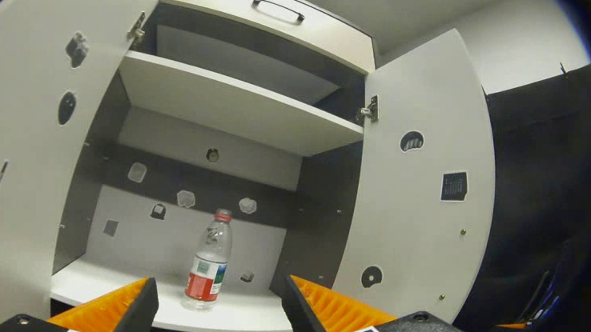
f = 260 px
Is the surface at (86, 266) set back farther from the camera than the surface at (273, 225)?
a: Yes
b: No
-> b
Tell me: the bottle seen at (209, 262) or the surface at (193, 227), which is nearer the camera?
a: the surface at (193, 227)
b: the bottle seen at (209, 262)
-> b
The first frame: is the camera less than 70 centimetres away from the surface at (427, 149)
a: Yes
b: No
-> a
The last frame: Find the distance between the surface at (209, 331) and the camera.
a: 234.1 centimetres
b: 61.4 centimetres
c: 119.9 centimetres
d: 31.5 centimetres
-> d
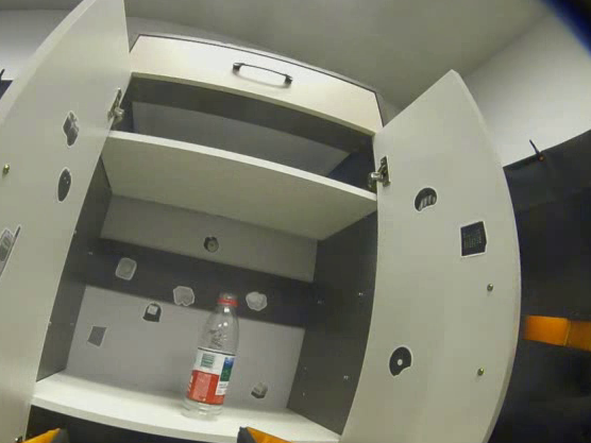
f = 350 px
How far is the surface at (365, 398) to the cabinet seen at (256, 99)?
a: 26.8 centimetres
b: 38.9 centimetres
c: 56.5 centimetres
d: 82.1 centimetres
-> c
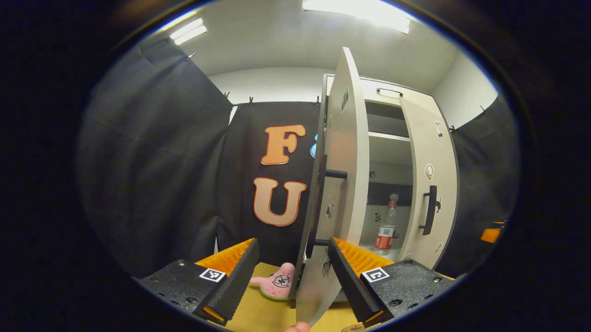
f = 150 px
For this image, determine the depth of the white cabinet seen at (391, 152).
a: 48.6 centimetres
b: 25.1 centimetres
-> a
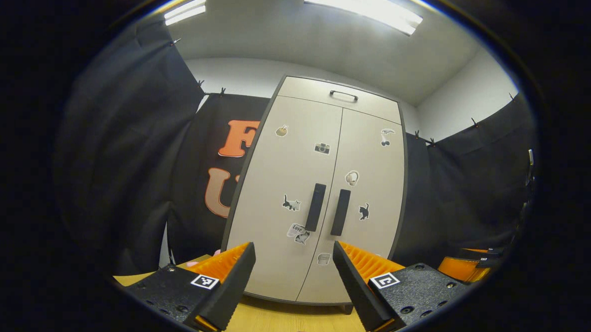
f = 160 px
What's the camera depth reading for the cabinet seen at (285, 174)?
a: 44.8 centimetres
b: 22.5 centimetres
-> a
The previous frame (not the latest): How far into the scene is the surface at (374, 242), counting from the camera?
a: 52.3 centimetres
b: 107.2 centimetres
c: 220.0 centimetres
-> a
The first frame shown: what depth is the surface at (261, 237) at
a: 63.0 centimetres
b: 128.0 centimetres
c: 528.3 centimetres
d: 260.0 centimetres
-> a
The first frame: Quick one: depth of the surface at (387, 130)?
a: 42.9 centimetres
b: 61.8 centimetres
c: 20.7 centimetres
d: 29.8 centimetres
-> a
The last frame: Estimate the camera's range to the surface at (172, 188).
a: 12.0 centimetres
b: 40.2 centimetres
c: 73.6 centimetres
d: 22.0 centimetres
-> c
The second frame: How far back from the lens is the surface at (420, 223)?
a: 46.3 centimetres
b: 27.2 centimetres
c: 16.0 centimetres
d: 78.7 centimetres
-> a
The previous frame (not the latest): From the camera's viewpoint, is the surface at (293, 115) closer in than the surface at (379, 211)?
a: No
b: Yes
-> a
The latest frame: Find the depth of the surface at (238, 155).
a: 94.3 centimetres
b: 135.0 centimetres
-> a
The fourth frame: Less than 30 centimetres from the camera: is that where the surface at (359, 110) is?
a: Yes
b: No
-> b
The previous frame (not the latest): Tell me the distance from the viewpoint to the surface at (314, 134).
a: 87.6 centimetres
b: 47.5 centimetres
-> a
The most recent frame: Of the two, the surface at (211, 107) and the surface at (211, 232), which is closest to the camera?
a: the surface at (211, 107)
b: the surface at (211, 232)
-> b
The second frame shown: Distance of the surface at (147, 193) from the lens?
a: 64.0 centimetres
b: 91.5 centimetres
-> a
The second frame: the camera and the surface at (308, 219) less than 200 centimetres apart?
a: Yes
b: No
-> a
